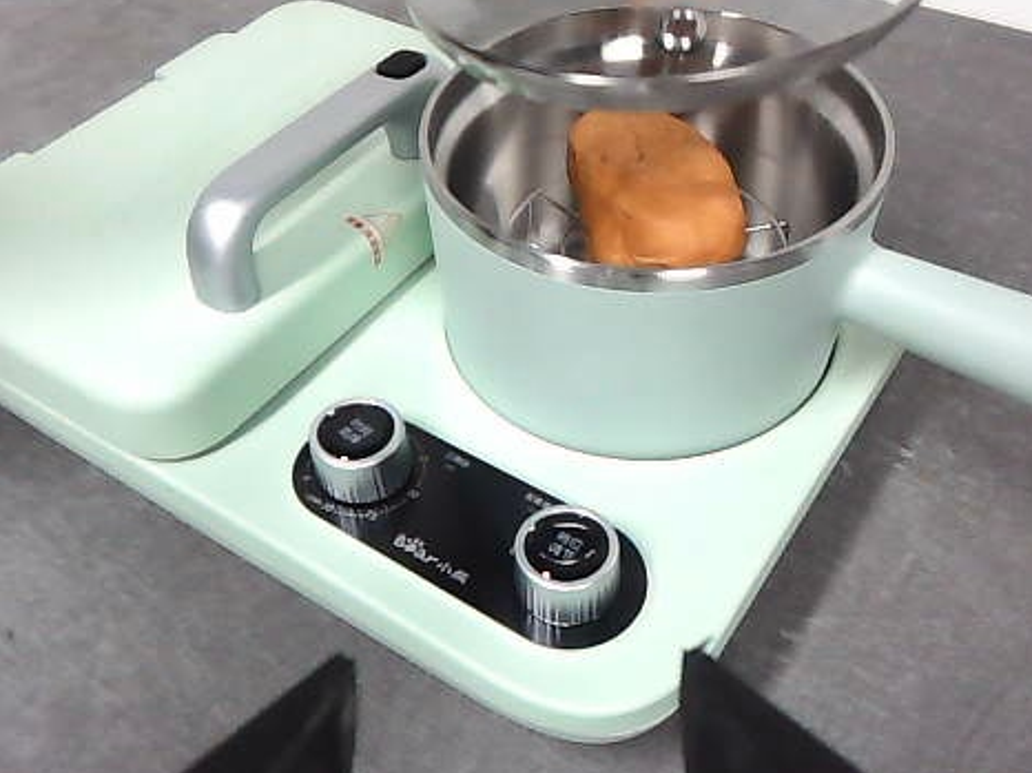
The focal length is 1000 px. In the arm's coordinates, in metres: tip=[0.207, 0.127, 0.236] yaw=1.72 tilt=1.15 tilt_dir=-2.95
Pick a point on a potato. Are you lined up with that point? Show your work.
Potato: at (654, 184)
Spot straight below the gripper: below the picture
Gap right in the picture ≈ 0.040 m
Gap up in the picture ≈ 0.224 m
Picture right, in the arm's axes = (cos(yaw), sin(yaw)) = (cos(1.72), sin(1.72)) = (-0.149, 0.989)
Picture up, in the arm's axes = (-sin(yaw), cos(yaw)) = (-0.989, -0.149)
Move = gap right × picture right + gap up × picture up = 0.040 × (-0.149, 0.989) + 0.224 × (-0.989, -0.149) = (-0.227, 0.006) m
Target = tip + move = (0.207, 0.127) + (-0.227, 0.006) = (-0.020, 0.133) m
Length of the move = √((-0.227)² + 0.006²) = 0.227 m
Lined up (within 0.02 m)? 0.227 ≥ 0.02, so no
